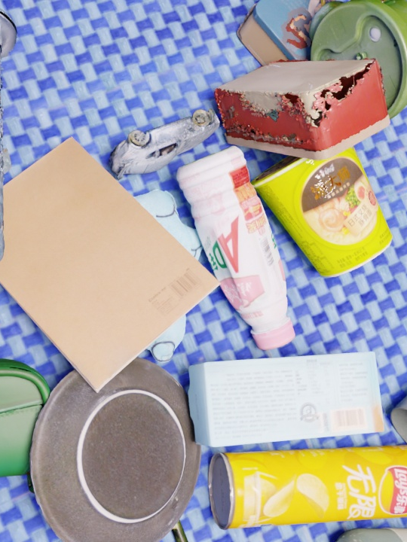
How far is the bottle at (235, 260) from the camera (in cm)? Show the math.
Opposite edges: (205, 156), (280, 347)
Physical span ≈ 20.0 cm
Span in pixels = √((280 - 205)² + (347 - 156)²) = 205 px
Focal length ≈ 690 px
Depth = focal length × physical span / span in pixels = 690 × 20.0 / 205 = 67.3 cm
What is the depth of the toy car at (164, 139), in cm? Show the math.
Opposite edges: (109, 160), (219, 125)
Physical span ≈ 11.4 cm
Span in pixels = √((219 - 109)² + (160 - 125)²) = 115 px
Depth = focal length × physical span / span in pixels = 690 × 11.4 / 115 = 68.4 cm
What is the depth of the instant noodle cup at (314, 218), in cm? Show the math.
Opposite edges: (288, 156), (356, 268)
Physical span ≈ 13.1 cm
Span in pixels = √((356 - 288)² + (268 - 156)²) = 131 px
Depth = focal length × physical span / span in pixels = 690 × 13.1 / 131 = 69.0 cm
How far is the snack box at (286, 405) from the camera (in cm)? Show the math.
Opposite edges: (188, 407), (379, 389)
Physical span ≈ 17.8 cm
Span in pixels = √((379 - 188)² + (407 - 389)²) = 192 px
Depth = focal length × physical span / span in pixels = 690 × 17.8 / 192 = 64.0 cm
